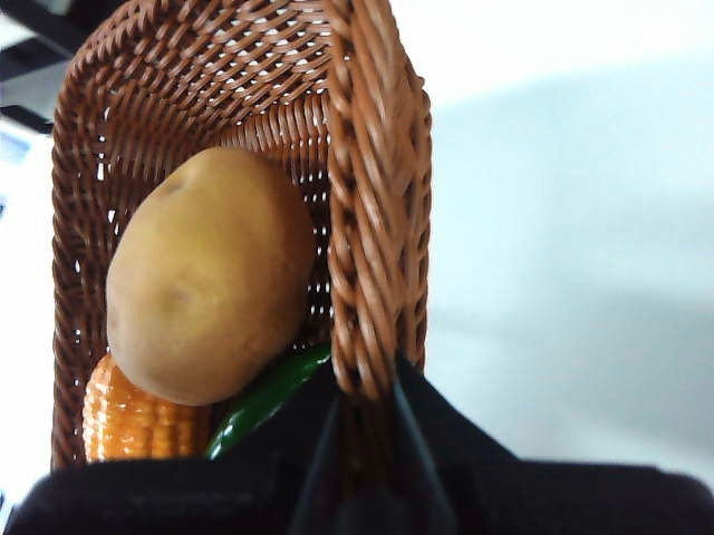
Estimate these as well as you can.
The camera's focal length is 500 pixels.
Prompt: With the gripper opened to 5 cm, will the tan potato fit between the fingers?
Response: No.

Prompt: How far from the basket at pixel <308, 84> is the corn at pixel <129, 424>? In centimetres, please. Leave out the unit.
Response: 14.9

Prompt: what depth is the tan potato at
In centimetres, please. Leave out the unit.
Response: 15.5

